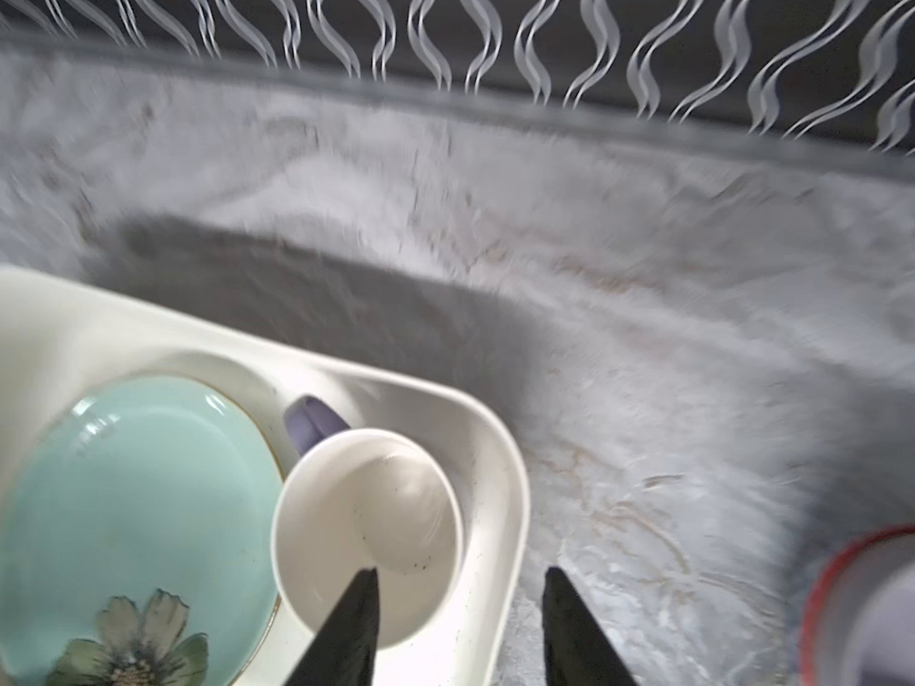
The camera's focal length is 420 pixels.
how far forward must the claw go to be level with the mint-green floral plate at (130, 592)
No need to be exact. -> 12 centimeters
Give me the side offset to the mint-green floral plate, measured from the fingertips. No need to be exact. -> 21 centimeters to the left
